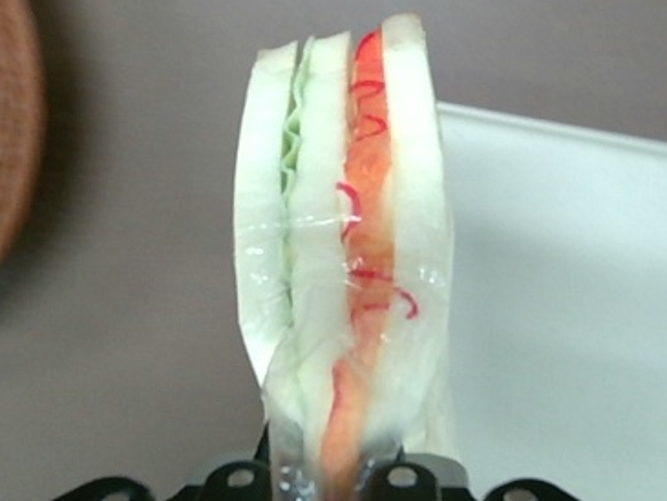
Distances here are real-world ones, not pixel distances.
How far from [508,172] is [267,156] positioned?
0.786ft

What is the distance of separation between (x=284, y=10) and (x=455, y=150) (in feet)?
0.390

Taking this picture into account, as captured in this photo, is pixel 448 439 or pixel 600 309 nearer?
pixel 448 439

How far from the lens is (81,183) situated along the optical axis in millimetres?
409

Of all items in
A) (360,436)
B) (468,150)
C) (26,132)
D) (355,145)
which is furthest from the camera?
(468,150)

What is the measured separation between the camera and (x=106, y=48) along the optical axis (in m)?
0.390

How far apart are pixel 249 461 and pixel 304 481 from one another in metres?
0.013

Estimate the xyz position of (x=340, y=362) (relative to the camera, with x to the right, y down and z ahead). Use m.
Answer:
(0.002, 0.022, 0.140)

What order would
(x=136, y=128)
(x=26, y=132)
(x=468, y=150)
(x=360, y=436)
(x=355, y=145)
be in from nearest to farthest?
(x=360, y=436) → (x=355, y=145) → (x=26, y=132) → (x=468, y=150) → (x=136, y=128)

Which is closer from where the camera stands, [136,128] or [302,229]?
[302,229]

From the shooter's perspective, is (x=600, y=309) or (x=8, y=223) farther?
(x=600, y=309)

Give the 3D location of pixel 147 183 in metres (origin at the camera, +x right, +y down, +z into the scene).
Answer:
(-0.103, -0.038, 0.404)

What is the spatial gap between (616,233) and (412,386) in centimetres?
27.0

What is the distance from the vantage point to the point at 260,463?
0.416 feet

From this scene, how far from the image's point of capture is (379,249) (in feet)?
0.483

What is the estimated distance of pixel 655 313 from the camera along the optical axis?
377 millimetres

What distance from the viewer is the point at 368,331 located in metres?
0.142

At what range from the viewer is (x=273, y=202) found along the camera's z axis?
6.08 inches

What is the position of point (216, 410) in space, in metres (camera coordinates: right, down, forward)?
(-0.067, 0.092, 0.428)

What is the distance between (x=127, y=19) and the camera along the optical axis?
386 mm

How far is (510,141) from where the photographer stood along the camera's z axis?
0.368 meters

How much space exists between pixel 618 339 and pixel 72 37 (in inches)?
13.48

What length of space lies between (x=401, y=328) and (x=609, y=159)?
265mm
